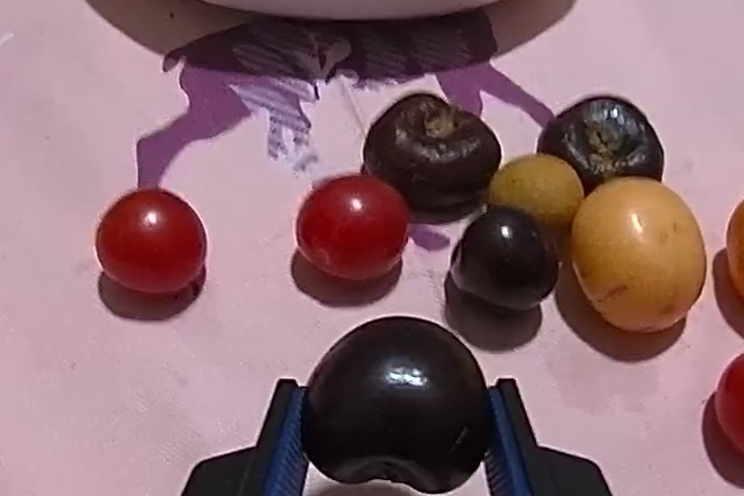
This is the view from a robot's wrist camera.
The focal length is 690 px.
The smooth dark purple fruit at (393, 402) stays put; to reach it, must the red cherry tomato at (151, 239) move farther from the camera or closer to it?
closer

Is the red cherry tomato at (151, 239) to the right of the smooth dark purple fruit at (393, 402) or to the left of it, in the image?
left

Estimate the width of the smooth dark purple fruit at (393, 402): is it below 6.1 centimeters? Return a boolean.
true

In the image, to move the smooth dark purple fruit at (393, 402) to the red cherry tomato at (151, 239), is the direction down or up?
up

